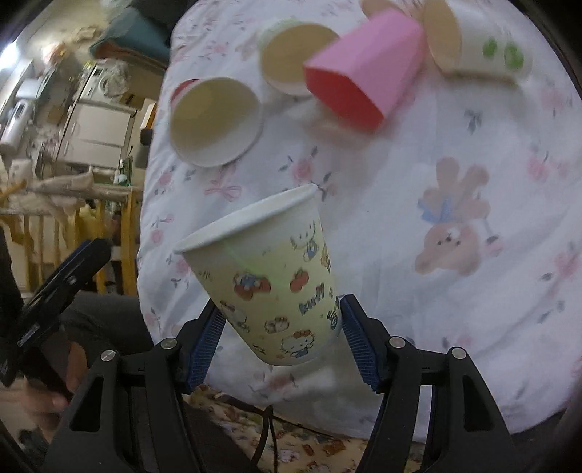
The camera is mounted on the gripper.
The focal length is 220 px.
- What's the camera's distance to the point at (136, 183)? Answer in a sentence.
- The depth is 1555 mm.
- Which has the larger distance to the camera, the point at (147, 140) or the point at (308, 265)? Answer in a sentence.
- The point at (147, 140) is deeper.
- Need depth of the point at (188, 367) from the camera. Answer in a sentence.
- The point at (188, 367) sits about 65 mm away.
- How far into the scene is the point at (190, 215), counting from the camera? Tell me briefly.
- Maybe 232 mm.
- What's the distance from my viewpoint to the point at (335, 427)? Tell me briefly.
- About 141 mm.
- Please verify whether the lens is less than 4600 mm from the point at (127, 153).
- Yes
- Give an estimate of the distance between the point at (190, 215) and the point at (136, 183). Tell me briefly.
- About 1793 mm.
